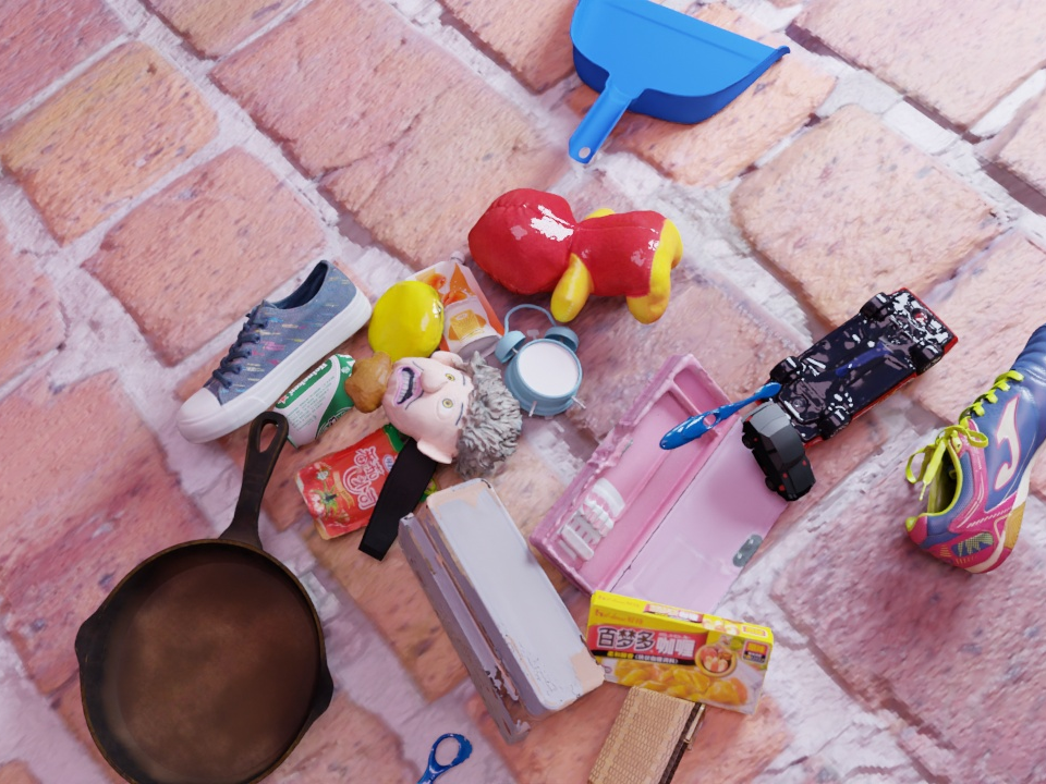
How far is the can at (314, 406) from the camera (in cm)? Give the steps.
Opposite edges: (285, 417), (355, 360)
True size ≈ 9.0 cm
Size in the image = √((355 - 285)² + (417 - 360)²) = 90 px
Focal length ≈ 1000 px
Depth = focal length × true size / size in the image = 1000 × 9.0 / 90 = 100.0 cm
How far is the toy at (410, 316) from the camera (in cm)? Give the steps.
Opposite edges: (405, 280), (405, 357)
True size ≈ 7.9 cm
Size in the image = 357 - 280 = 77 px
Depth = focal length × true size / size in the image = 1000 × 7.9 / 77 = 102.6 cm
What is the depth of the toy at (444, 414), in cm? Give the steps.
Opposite edges: (383, 408), (521, 408)
True size ≈ 13.2 cm
Size in the image = 521 - 383 = 138 px
Depth = focal length × true size / size in the image = 1000 × 13.2 / 138 = 95.7 cm
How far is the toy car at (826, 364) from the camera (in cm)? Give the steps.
Opposite edges: (786, 413), (931, 310)
True size ≈ 16.8 cm
Size in the image = √((931 - 786)² + (413 - 310)²) = 178 px
Depth = focal length × true size / size in the image = 1000 × 16.8 / 178 = 94.4 cm
